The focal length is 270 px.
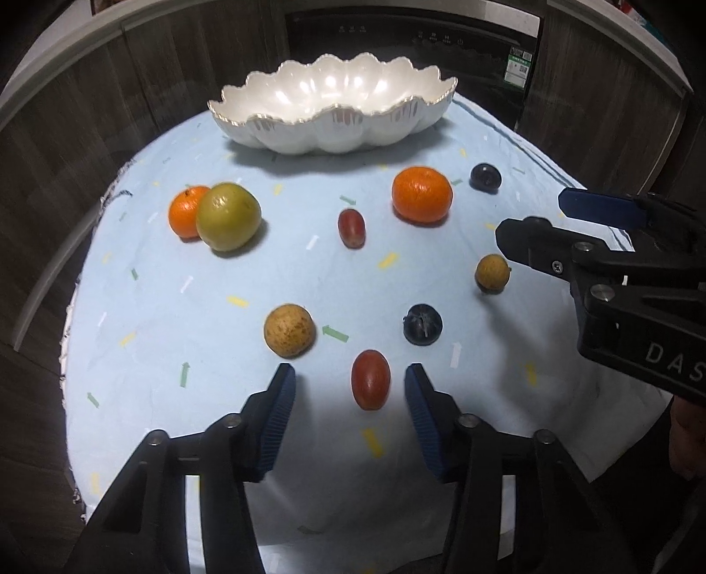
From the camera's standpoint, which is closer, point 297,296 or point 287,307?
point 287,307

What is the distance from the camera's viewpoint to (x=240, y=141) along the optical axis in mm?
219

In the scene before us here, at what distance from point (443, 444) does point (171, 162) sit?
0.41 m

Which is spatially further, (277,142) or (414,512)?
(277,142)

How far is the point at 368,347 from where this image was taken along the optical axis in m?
0.14

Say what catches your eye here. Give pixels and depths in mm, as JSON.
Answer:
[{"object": "white scalloped bowl", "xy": [287, 135], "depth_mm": 188}, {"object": "red grape", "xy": [371, 385], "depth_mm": 120}, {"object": "cloth", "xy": [185, 283], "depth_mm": 173}]

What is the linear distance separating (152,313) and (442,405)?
0.19 metres

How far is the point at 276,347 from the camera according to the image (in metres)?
0.13

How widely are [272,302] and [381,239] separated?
84 millimetres

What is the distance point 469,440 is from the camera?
6.6cm

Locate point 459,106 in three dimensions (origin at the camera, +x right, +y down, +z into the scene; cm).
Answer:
(17.1, -29.6, 30.6)

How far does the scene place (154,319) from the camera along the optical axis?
15.9cm

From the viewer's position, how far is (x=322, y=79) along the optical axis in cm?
30.7

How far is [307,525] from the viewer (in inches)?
3.89

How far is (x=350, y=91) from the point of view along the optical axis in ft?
1.02

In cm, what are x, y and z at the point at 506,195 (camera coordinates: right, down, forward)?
(14.6, -9.8, 20.3)

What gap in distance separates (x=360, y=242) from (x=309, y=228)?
1.66 inches

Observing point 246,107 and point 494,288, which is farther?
point 246,107
